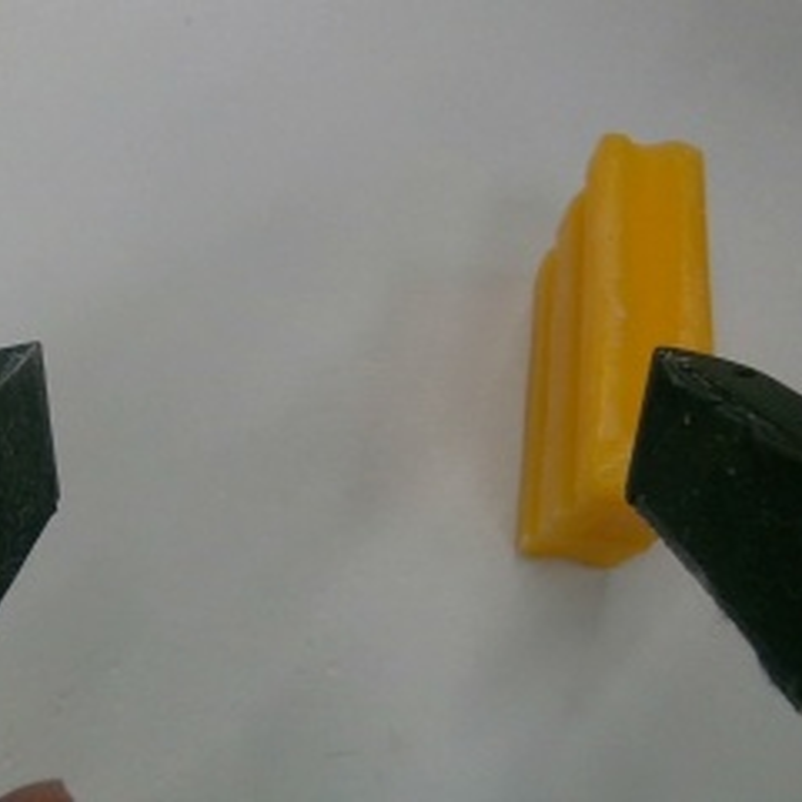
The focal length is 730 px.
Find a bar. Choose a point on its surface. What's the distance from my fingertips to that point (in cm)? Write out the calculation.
Where the fingertips would meet: at (362, 414), depth ≈ 11.2 cm
Bar: at (613, 342), depth ≈ 18.0 cm
Ahead = object depth - fingertip depth = 18.0 - 11.2 = 6.8 cm
Right of the fingertips ≈ 6.8 cm
Down from the fingertips ≈ -1.7 cm
Distance = √(ahead² + right² + down²) = √(6.8² + 6.8² + (-1.7)²) = 9.8 cm
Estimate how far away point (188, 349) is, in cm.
25.4
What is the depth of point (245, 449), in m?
0.236
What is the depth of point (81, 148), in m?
0.297
